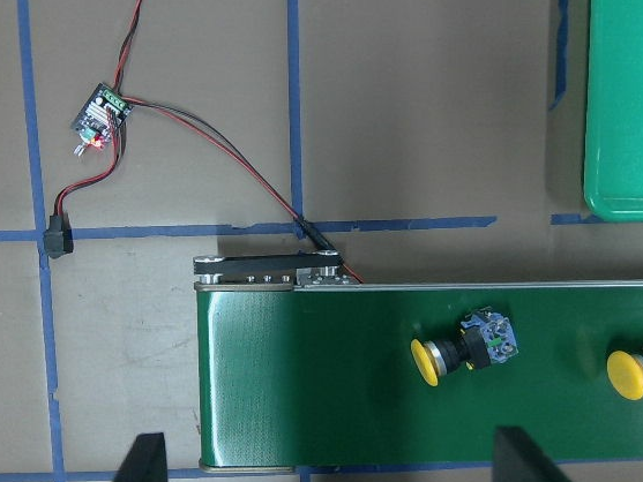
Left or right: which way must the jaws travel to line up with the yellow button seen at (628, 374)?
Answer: right
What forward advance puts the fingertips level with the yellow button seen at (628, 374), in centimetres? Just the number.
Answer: 26.4
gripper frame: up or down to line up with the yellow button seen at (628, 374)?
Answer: down
